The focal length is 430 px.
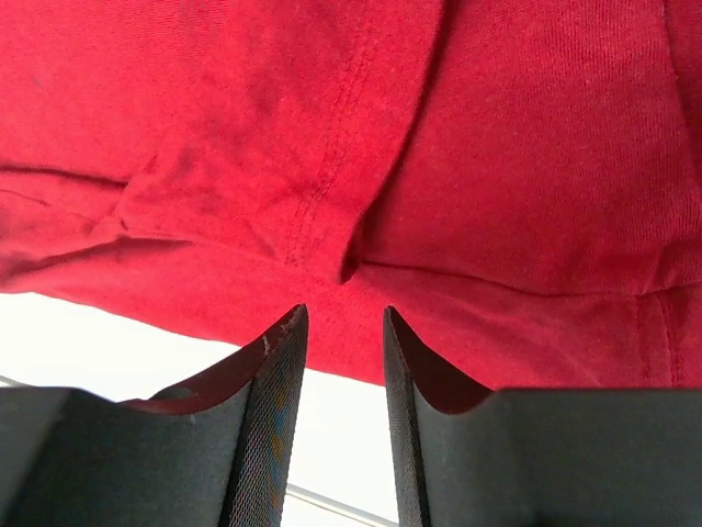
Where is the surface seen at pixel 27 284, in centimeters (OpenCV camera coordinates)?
(-23.2, 1.7, 29.6)

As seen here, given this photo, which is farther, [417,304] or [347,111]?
[417,304]

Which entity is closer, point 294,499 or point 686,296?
point 686,296

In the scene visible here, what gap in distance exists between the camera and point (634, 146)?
106 mm

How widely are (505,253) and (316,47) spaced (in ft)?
0.275

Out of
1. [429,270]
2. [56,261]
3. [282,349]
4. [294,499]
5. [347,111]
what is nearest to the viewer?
[282,349]

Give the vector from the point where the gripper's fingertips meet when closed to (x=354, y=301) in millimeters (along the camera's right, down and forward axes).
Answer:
(3, -2, 26)

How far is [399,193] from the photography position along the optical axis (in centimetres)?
14.1

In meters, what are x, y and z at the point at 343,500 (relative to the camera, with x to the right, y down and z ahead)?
(-0.012, 0.165, 0.294)

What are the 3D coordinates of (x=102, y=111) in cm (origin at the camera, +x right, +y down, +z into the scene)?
(-11.2, -6.5, 18.5)

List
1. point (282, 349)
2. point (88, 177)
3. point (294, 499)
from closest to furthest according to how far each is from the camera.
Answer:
point (282, 349), point (88, 177), point (294, 499)

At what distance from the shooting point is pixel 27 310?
364mm

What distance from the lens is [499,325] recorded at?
0.495 ft

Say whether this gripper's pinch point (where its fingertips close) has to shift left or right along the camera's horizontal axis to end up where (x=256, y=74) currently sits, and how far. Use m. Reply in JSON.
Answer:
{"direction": "left", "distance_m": 0.028}

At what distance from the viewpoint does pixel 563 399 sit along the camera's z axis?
1.33 inches

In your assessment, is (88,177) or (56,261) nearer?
(88,177)

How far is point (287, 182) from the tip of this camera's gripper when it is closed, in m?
0.052

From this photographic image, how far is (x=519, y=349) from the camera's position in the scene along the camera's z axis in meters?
0.151

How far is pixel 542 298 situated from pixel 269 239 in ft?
0.340

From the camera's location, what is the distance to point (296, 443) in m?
0.277

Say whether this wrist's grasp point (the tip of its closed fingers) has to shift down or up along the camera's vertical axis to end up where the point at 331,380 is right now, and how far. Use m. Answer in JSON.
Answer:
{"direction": "down", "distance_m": 0.042}

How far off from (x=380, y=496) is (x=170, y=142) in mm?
235

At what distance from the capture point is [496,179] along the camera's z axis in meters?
0.124

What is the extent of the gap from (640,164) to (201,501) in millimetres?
120

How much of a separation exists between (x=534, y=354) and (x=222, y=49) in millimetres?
147

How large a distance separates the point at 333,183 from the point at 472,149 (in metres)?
0.048

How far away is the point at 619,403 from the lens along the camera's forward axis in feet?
0.110
